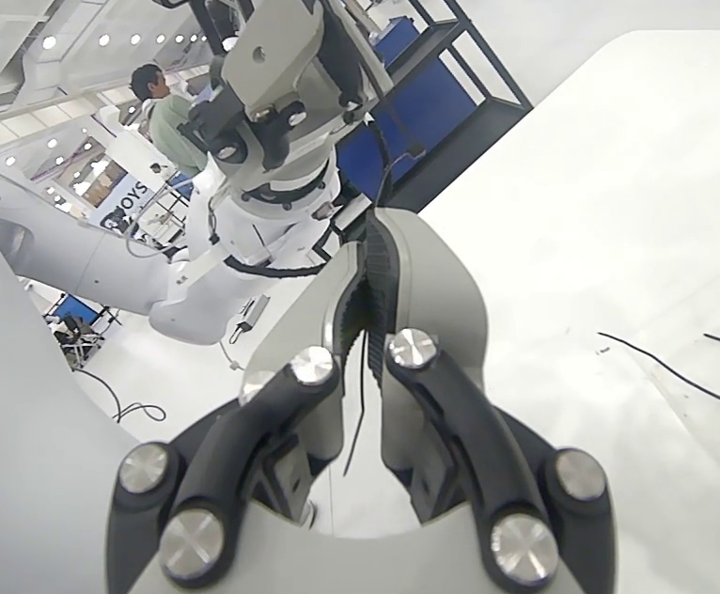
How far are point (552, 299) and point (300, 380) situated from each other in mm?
437

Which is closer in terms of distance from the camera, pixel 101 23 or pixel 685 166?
pixel 685 166

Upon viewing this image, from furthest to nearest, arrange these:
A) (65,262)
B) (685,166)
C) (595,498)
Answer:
(65,262)
(685,166)
(595,498)

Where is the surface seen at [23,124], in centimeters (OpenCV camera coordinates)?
(-416.5, -209.7, 503.7)

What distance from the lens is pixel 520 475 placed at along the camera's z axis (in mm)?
71

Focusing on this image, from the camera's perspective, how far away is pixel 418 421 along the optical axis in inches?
3.45

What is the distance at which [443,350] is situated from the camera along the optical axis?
91mm

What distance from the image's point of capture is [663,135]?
0.498 meters

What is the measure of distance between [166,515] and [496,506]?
4.9 cm

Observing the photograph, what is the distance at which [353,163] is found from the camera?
1.612 metres

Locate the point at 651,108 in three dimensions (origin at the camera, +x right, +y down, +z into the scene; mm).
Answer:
(361, -230, 538)

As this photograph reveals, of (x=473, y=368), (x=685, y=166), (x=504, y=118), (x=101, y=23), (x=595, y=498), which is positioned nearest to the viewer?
(x=595, y=498)

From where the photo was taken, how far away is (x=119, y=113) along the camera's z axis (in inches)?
212.61

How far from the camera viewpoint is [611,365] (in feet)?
1.260

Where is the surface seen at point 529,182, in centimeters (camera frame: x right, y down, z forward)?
(23.7, -15.7, 62.4)

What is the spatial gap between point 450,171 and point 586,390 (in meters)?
1.218

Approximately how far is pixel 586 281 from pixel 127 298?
52.0 cm

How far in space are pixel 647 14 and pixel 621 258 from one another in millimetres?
2159

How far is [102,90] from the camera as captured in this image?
5.495 metres

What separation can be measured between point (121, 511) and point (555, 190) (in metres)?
0.605

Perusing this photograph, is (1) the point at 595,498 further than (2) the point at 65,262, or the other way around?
(2) the point at 65,262

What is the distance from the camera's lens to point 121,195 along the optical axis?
199.81 inches

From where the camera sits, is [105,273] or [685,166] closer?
[685,166]
